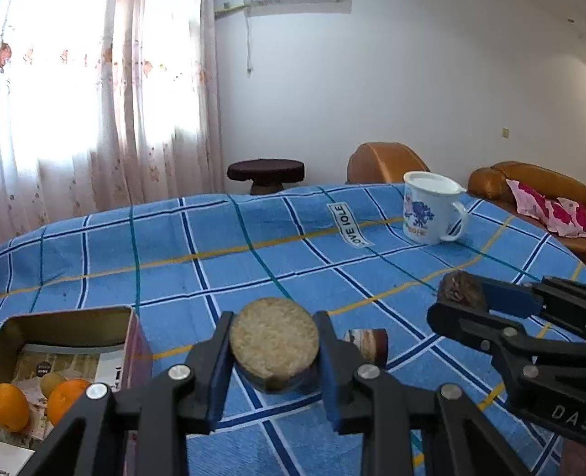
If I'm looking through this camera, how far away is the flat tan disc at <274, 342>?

0.094 m.

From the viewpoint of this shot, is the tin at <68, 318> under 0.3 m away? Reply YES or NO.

YES.

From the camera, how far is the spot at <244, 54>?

2.109 m.

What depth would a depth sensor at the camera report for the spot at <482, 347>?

0.096 m.

